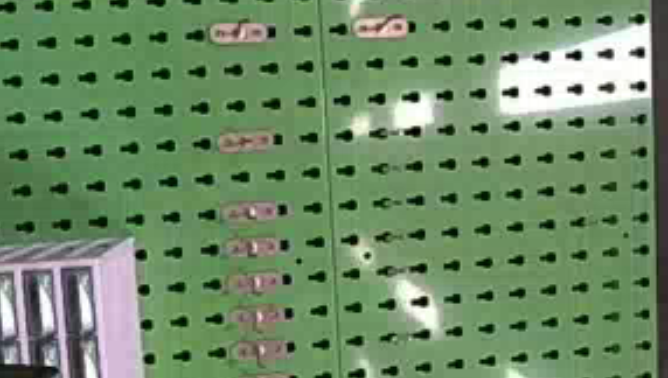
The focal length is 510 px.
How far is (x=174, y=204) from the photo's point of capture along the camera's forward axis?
2.280ft

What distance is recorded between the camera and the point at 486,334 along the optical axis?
2.544 feet

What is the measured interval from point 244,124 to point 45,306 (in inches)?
13.16

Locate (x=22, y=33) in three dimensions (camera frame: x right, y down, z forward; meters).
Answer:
(-0.423, -0.211, 0.648)

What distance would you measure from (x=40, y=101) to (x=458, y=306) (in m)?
0.663

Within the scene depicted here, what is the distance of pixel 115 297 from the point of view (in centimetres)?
59.8

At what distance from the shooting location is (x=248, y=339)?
0.724 meters

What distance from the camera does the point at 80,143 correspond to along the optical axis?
0.671 m

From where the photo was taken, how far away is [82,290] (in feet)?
1.752

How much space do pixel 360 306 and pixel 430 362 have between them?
135mm

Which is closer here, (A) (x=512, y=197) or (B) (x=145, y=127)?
(B) (x=145, y=127)

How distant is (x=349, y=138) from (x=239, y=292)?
273mm

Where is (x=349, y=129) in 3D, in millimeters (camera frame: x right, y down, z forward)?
(20, -85, 721)

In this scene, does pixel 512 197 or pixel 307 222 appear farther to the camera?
pixel 512 197

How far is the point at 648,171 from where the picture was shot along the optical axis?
2.591ft

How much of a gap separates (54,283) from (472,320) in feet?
1.874

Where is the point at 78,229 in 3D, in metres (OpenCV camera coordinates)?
(-0.356, 0.057, 0.679)

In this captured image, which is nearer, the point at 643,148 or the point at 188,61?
the point at 188,61

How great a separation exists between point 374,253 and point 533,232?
0.242 m

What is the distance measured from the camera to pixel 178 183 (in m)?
0.708

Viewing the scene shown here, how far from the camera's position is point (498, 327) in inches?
30.58
